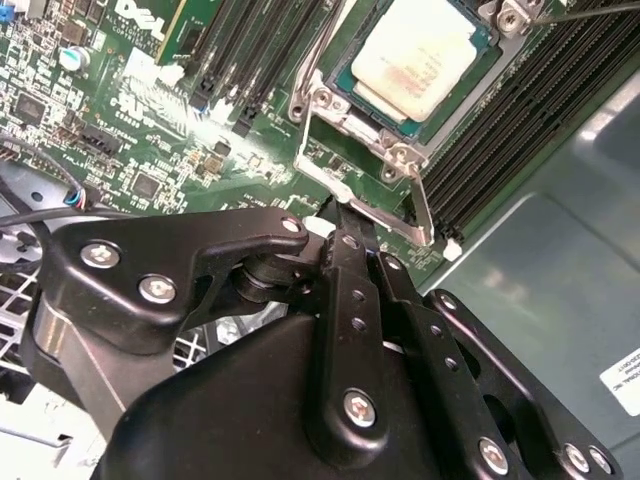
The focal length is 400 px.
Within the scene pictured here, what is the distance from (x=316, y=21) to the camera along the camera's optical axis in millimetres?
163

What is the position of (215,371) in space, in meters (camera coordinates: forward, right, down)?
(0.064, -0.017, 0.022)

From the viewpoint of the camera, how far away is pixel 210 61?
16.7cm

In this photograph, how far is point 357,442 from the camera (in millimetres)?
57

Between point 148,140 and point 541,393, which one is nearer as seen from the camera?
point 541,393

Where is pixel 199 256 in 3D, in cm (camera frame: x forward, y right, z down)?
(8.4, -2.5, 0.4)

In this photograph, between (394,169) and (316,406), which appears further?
(394,169)

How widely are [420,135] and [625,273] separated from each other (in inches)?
3.97

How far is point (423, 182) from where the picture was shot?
0.20 meters

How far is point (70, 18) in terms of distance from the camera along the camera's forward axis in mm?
160

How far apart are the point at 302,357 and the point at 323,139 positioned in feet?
0.45

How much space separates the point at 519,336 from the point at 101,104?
213 millimetres

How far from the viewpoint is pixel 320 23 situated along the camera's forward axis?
0.537ft

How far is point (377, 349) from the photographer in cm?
7.8

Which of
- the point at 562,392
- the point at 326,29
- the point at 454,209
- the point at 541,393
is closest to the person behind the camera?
the point at 541,393

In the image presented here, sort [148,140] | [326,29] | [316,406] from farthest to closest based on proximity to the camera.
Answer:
1. [148,140]
2. [326,29]
3. [316,406]

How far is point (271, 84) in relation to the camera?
176 mm

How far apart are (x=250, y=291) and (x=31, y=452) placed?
0.16 m

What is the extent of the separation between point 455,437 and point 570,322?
0.380 ft

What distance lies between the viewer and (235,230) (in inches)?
3.88

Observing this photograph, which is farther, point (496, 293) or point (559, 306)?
point (496, 293)

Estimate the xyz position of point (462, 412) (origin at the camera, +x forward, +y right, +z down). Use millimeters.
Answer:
(72, 26, 32)

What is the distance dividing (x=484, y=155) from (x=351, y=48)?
8.4 cm
